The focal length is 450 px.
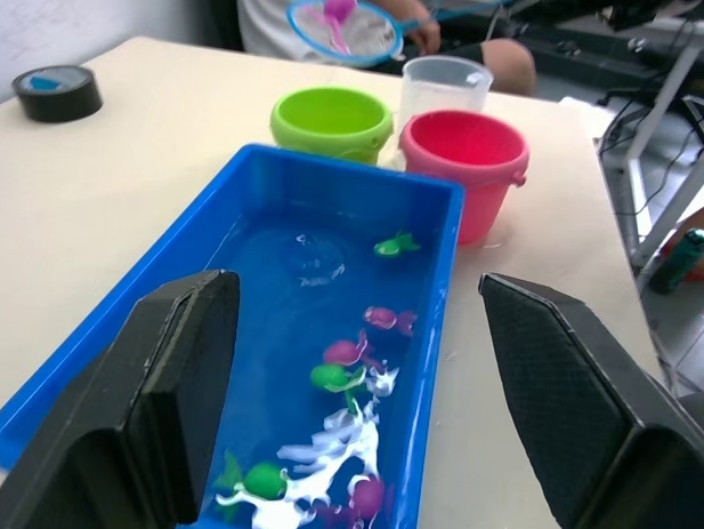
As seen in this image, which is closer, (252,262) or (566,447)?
(566,447)

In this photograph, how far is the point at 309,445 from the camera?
0.25 metres

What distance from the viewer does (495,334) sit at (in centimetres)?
9.4

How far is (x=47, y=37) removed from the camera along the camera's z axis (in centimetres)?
71.3

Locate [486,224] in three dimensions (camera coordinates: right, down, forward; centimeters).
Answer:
(12.1, -3.6, 40.5)

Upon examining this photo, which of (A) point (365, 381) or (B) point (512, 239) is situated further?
(B) point (512, 239)

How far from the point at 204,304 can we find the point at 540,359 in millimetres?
56

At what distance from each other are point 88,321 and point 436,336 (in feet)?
0.63

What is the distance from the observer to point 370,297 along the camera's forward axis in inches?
13.52

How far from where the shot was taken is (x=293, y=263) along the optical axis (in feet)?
1.22

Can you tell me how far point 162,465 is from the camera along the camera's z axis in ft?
0.20

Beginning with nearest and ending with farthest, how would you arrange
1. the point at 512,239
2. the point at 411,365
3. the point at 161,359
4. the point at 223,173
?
the point at 161,359 < the point at 411,365 < the point at 223,173 < the point at 512,239

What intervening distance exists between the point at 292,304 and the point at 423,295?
0.320 ft

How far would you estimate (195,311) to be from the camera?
0.231ft

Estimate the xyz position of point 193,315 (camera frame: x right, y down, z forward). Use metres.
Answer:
(-0.025, 0.008, 0.069)

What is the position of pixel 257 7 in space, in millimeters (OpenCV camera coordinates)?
(-222, -599, 1029)

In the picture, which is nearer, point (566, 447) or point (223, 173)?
point (566, 447)

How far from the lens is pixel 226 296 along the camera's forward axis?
0.09 metres

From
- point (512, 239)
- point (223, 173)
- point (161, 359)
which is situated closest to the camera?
point (161, 359)

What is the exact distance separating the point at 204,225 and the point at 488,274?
0.28 m

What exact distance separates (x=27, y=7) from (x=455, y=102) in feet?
2.23

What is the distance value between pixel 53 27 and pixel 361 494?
0.86 metres

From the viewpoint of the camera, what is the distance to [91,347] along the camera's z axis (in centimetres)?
24.2
